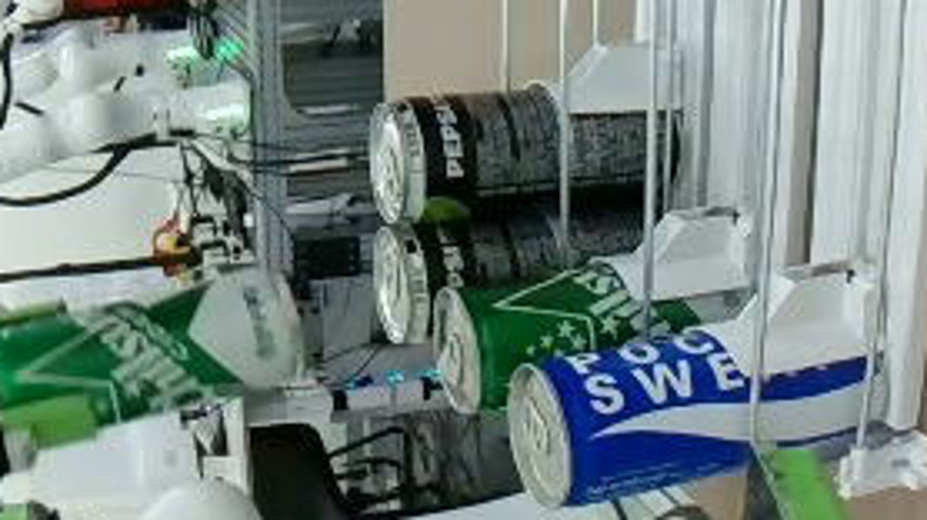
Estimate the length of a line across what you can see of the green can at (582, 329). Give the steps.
Physical size ≈ 12.1 cm
Endpoints: (439, 353), (725, 307)
Size in pixels = √((725 - 439)² + (353 - 307)²) = 290 px
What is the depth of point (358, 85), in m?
3.009
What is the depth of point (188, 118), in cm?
274.1
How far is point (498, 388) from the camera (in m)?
0.459
